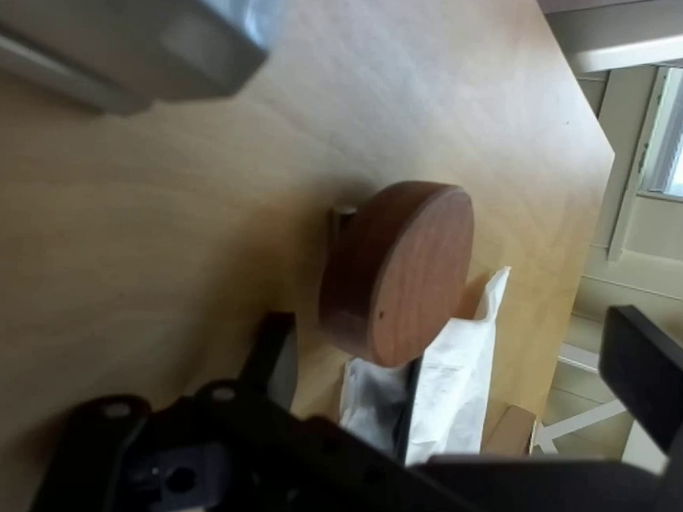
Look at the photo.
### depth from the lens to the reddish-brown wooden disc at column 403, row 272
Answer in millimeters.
Roughly 160 mm.

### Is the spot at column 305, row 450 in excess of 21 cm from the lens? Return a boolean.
False

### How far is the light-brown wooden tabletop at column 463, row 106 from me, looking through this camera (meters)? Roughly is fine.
Roughly 0.23 m.

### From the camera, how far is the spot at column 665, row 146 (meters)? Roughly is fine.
Roughly 1.13 m.

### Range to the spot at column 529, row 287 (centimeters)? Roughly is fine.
Roughly 40 cm.

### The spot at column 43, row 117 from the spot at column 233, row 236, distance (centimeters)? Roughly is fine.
Roughly 5 cm.

